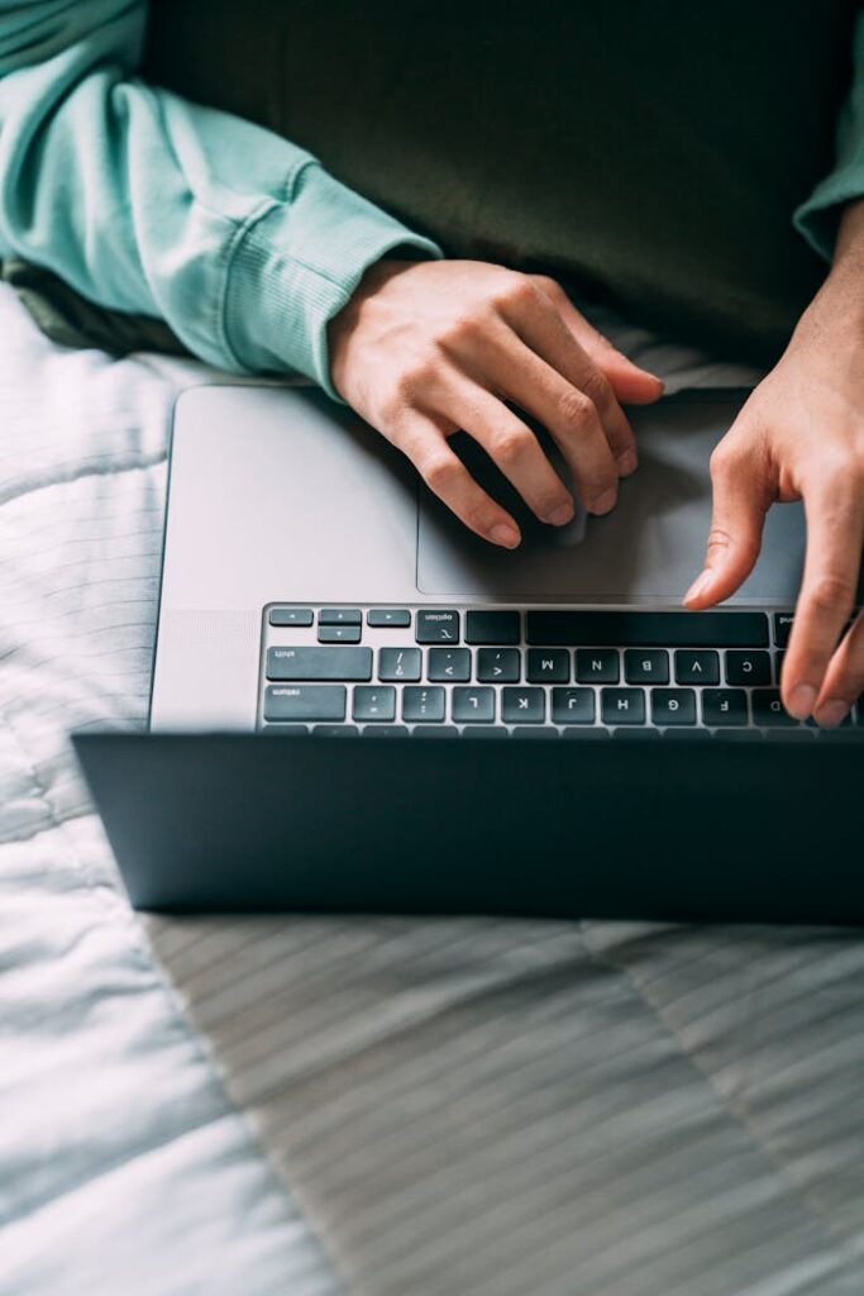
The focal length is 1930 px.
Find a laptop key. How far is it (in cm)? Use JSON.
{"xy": [650, 629], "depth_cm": 73.3}
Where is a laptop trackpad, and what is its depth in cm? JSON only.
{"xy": [616, 538], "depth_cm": 76.3}
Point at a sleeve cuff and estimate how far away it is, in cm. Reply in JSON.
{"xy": [304, 274], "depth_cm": 79.5}
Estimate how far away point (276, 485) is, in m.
0.780
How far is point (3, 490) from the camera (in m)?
0.819
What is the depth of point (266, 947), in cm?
73.2
